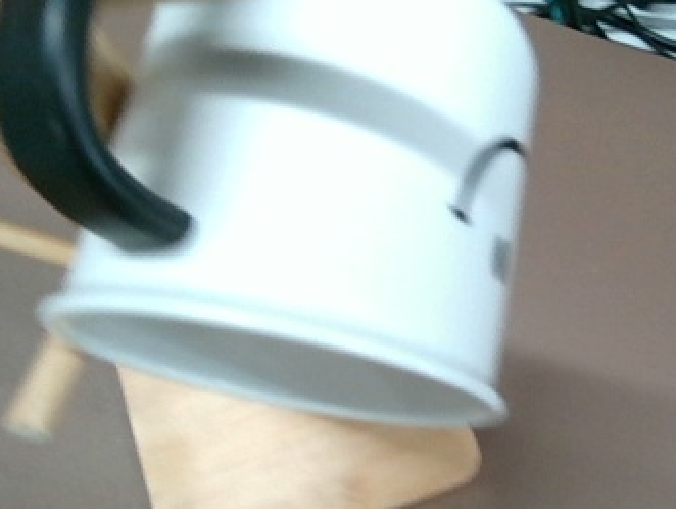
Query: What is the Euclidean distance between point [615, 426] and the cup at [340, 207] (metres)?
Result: roughly 0.308 m
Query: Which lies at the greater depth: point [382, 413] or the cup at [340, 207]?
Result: point [382, 413]
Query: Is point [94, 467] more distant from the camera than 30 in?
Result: no
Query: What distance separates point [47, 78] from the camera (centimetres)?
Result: roughly 11.6 cm
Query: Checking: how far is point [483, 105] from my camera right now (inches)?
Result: roughly 6.1 in
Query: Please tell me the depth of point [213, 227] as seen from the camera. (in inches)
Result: roughly 5.4 in
